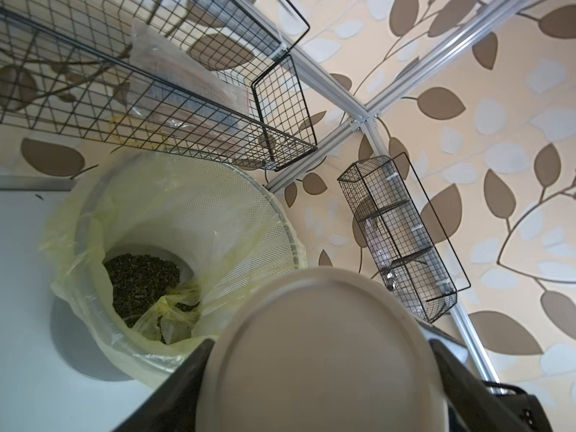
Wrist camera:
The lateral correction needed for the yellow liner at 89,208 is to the left.
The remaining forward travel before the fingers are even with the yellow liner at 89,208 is 0.13 m.
